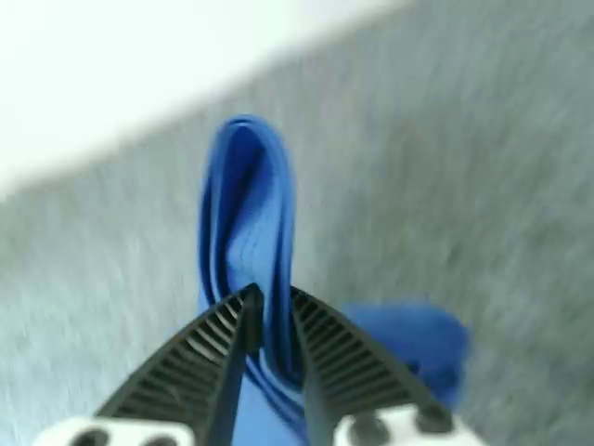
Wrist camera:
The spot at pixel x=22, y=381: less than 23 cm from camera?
No

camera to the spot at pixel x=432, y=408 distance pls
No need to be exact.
8 cm

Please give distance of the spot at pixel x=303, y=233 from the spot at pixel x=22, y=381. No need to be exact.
32 cm

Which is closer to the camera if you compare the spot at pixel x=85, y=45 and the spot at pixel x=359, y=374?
The spot at pixel x=359, y=374

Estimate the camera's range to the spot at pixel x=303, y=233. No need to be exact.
32 cm

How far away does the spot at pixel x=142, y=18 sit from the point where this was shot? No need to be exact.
36 cm

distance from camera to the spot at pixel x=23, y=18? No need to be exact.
35 cm

